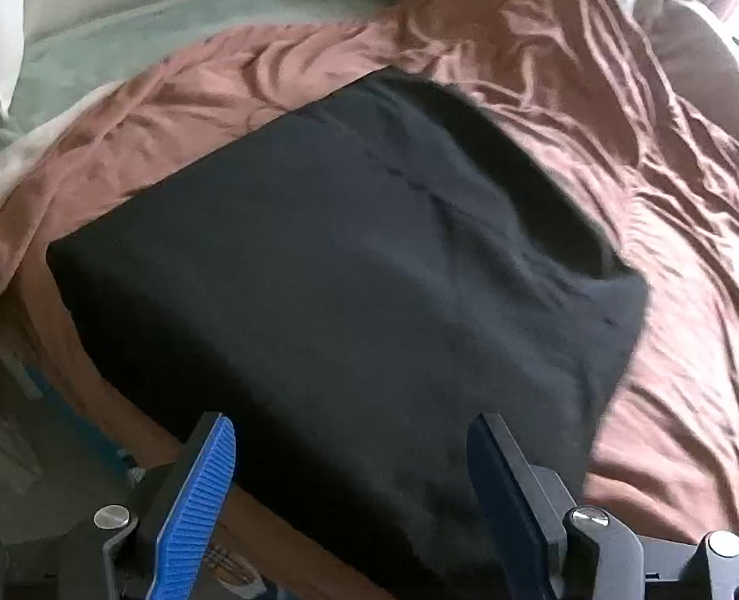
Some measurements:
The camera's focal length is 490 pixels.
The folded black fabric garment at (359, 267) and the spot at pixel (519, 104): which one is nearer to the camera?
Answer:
folded black fabric garment at (359, 267)
